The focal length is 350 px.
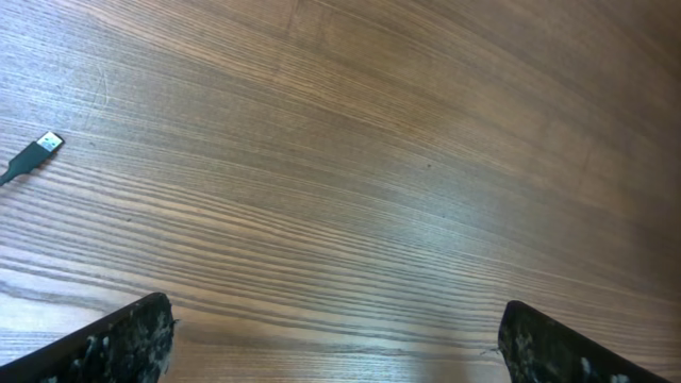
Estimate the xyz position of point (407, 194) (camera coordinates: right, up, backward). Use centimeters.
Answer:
(7.9, -0.2, -41.8)

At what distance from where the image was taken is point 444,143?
0.431 m

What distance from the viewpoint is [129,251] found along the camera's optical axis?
1.045ft

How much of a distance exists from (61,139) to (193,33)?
14.8cm

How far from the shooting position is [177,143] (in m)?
0.324

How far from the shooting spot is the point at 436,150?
42.8cm

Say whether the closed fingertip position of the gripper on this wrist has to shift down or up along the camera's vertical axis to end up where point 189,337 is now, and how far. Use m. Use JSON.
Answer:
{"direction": "down", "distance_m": 0.112}

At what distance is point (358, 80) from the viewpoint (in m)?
0.383

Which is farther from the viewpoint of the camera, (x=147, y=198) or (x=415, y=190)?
(x=415, y=190)

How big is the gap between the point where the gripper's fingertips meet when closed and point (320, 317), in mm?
317

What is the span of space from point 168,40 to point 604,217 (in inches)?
25.85

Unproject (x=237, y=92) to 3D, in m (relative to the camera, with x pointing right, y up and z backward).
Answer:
(-0.102, 0.099, -0.340)

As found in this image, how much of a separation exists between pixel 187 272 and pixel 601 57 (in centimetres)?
64.2

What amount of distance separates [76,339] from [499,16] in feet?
1.722

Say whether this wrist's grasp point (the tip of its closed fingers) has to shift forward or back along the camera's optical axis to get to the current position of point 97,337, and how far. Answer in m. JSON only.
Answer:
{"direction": "back", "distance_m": 0.028}

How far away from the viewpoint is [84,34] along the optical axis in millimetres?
292

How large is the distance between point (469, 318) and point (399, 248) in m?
0.157

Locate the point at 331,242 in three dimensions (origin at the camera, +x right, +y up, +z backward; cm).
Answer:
(-1.1, -5.6, -38.9)

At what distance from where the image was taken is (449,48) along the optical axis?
0.421 m

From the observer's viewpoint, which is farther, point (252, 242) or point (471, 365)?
point (471, 365)

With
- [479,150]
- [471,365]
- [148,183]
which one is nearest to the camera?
[148,183]

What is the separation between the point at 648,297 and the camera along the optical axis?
0.614 metres

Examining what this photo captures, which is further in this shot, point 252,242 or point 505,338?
point 252,242

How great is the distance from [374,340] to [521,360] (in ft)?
1.190

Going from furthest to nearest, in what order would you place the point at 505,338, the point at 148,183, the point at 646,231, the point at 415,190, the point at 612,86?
1. the point at 646,231
2. the point at 612,86
3. the point at 415,190
4. the point at 148,183
5. the point at 505,338

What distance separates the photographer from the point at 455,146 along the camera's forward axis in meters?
0.437

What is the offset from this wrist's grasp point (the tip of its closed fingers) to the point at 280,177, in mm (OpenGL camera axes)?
(-63, 50, -267)
